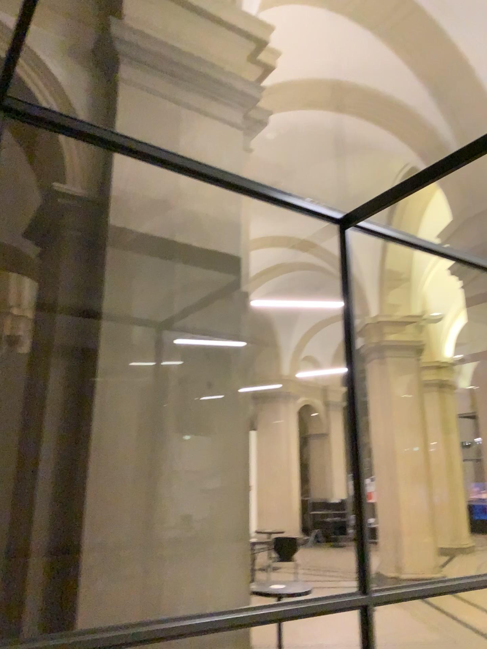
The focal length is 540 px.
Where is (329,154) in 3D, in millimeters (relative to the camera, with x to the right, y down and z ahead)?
(444, -828, 2744)

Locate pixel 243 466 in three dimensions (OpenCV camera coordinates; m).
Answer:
(0.01, 0.87, 3.17)

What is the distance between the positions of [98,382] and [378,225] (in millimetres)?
1943

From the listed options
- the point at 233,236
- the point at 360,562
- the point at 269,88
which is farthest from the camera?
the point at 233,236

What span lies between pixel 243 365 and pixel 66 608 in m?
1.60

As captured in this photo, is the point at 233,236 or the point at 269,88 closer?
the point at 269,88

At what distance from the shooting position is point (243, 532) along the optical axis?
3086mm

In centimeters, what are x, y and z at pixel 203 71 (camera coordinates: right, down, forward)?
(-16, -99, 216)

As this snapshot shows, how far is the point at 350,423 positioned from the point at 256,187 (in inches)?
54.1

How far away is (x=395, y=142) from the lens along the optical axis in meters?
2.61

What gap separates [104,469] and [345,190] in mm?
2004

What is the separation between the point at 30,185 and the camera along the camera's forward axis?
296cm

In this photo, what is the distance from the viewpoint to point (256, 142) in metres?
2.61

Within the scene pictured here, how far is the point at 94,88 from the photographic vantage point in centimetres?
228

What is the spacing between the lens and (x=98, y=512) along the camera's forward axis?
250 cm

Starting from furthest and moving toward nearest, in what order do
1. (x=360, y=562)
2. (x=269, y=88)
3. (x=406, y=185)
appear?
(x=406, y=185), (x=360, y=562), (x=269, y=88)

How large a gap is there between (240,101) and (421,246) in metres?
1.86

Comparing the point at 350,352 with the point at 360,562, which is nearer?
the point at 360,562

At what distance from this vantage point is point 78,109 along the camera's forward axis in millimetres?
2395

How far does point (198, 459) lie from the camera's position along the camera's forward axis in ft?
9.32

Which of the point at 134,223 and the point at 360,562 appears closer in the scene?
the point at 360,562

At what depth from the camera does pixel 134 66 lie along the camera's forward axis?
6.95 ft

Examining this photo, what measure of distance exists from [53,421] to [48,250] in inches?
38.5
